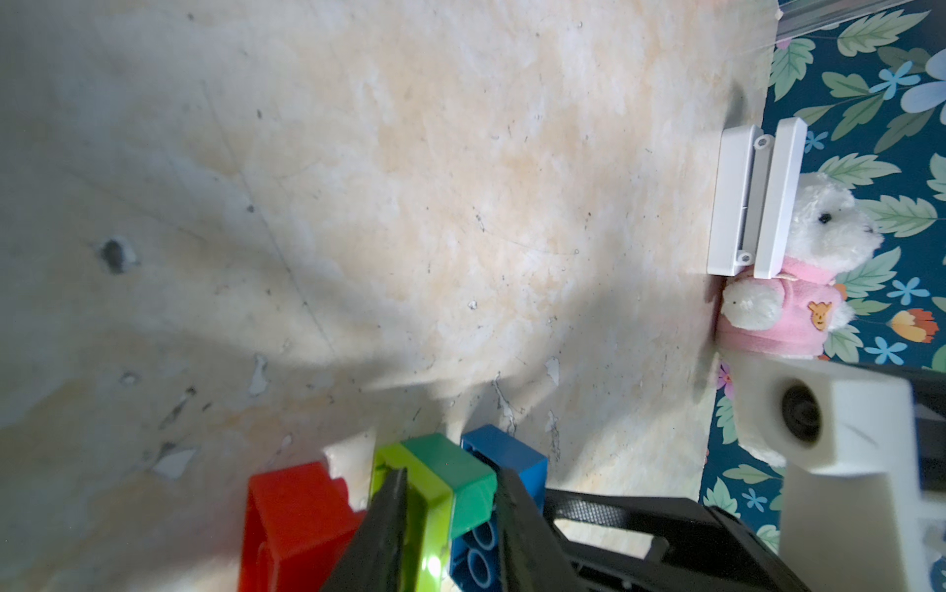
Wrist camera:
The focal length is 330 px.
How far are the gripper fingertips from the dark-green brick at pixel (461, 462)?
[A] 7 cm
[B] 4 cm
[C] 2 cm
C
